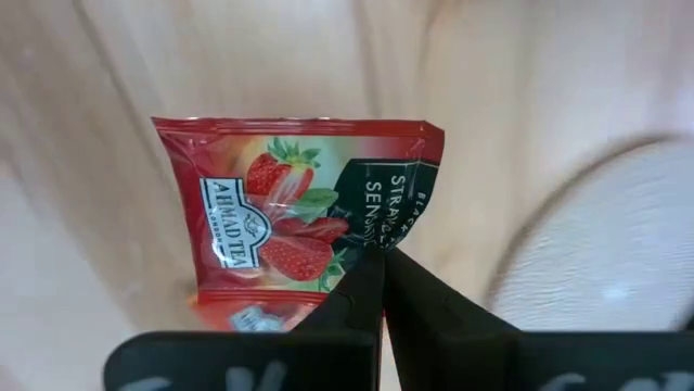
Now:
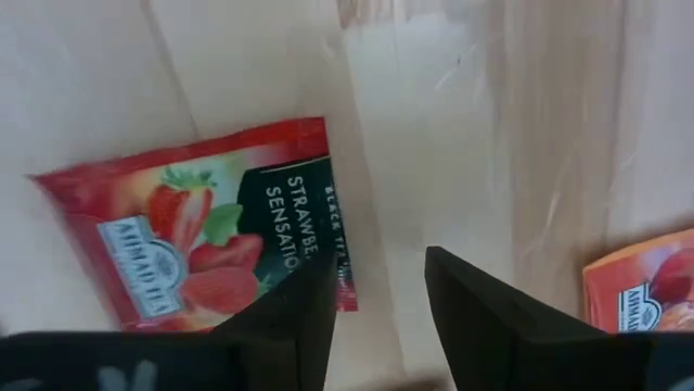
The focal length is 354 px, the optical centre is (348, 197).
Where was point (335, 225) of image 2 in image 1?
moved
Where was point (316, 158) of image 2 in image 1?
moved
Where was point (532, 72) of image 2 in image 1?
[57, 148]
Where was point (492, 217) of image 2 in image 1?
[81, 271]
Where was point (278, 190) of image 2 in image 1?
moved
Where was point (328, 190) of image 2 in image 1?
moved
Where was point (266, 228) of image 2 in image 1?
moved
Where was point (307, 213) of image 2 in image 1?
moved
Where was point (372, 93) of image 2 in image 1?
out of view
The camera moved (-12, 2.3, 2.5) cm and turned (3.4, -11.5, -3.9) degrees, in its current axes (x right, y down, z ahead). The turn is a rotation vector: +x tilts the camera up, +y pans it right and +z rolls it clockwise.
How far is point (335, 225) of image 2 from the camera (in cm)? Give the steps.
Match in image 1: it moved, so can't triangulate
Depth by eye ≈ 10.8 cm
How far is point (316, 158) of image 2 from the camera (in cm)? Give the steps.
Match in image 1: it moved, so can't triangulate
Depth by eye ≈ 10.0 cm
